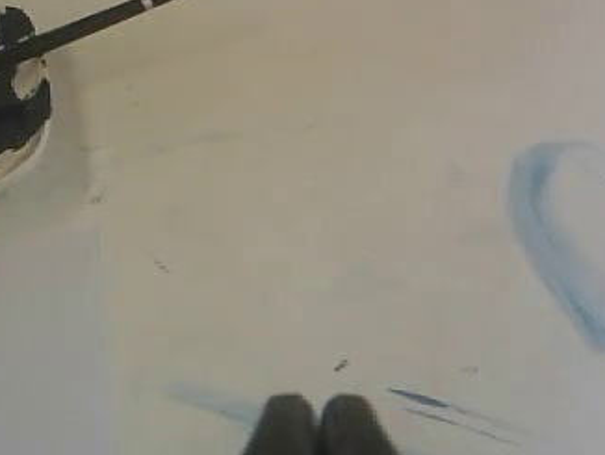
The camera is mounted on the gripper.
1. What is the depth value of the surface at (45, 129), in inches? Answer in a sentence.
The surface at (45, 129) appears at a camera distance of 19.1 in.
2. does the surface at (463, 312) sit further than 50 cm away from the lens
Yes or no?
no
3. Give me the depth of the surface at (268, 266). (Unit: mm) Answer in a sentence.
The distance from the camera to the surface at (268, 266) is 406 mm.
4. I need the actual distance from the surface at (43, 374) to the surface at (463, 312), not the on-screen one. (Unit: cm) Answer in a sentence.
The estimated distance from the surface at (463, 312) to the surface at (43, 374) is 16.9 cm.
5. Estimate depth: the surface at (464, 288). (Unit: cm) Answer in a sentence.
The surface at (464, 288) has a depth from the camera of 38.9 cm.
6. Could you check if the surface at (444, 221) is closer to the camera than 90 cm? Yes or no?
yes
